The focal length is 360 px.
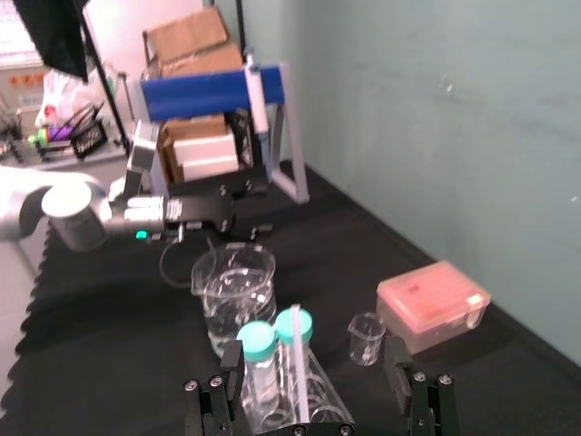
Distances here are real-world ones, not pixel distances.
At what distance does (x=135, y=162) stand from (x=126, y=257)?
281mm

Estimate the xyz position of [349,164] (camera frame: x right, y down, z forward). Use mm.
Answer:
(198, -212, 1290)

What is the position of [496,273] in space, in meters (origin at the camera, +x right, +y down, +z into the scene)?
(0.473, 0.117, 0.831)

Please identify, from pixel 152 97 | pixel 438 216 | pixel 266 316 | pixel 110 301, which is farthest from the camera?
pixel 438 216

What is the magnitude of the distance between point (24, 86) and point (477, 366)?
6.418 ft

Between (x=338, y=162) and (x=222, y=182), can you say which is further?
(x=338, y=162)

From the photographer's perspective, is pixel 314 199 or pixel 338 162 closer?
pixel 314 199

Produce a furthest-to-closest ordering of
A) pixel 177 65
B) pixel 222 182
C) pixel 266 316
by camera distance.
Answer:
pixel 177 65 → pixel 222 182 → pixel 266 316

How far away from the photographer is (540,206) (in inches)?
27.18

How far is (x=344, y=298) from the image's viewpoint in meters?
0.530

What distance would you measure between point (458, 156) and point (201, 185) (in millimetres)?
618

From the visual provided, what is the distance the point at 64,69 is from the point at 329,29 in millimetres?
849

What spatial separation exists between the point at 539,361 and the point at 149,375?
0.469 meters

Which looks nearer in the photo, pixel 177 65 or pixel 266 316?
pixel 266 316

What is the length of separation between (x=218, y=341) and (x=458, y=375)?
28.5 centimetres

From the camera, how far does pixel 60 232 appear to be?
475 millimetres

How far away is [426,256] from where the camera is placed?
0.605 meters

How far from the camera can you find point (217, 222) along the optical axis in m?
0.504

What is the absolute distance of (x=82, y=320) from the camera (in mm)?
507

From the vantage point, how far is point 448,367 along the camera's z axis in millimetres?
424

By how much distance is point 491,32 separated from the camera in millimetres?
684

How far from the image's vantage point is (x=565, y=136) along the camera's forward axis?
0.618m

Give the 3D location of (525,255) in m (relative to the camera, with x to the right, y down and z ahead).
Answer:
(0.488, 0.068, 0.749)
